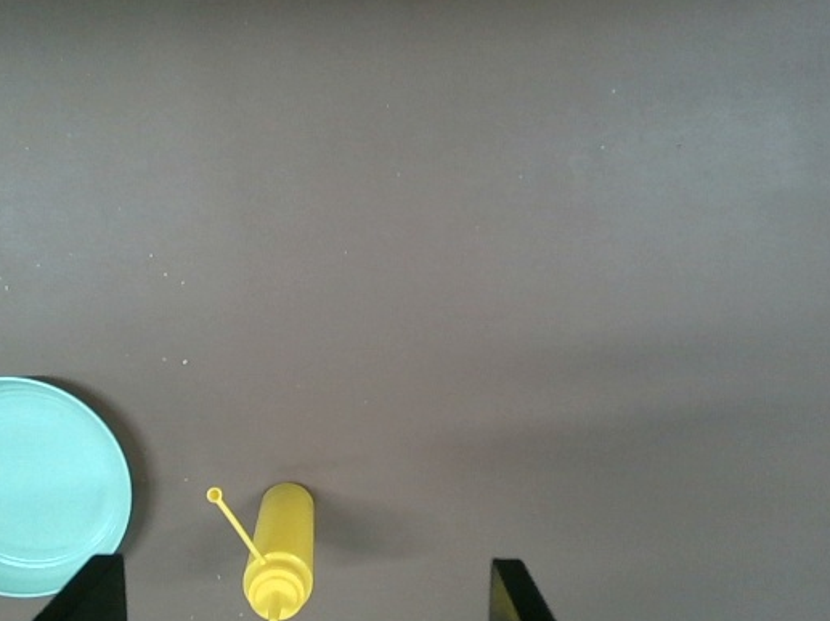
Question: Depth reading at the yellow bottle?
[A] 40.9 cm
[B] 19.8 cm
Answer: A

Question: Measure the sideways offset of the yellow bottle from the jaws.
[A] 3.8 cm to the left
[B] 3.8 cm to the right
Answer: A

